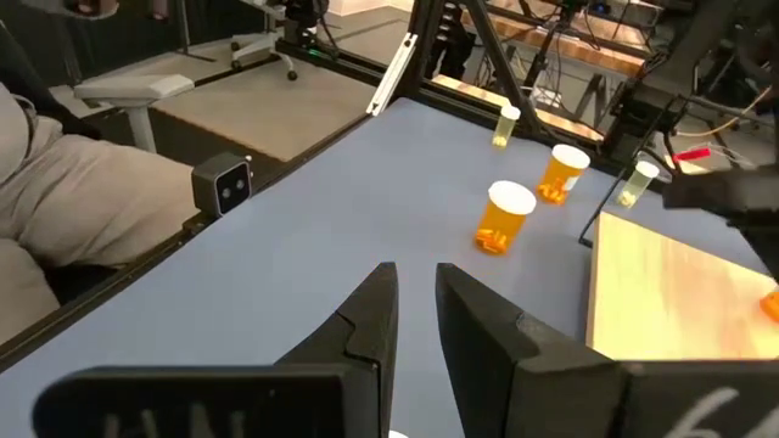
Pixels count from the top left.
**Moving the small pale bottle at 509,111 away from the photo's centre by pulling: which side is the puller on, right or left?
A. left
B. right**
B.

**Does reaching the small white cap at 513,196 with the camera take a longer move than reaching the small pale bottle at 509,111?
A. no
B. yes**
A.

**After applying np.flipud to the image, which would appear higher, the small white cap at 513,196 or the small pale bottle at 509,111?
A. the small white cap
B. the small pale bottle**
A.

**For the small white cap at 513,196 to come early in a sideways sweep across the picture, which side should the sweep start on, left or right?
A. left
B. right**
B.

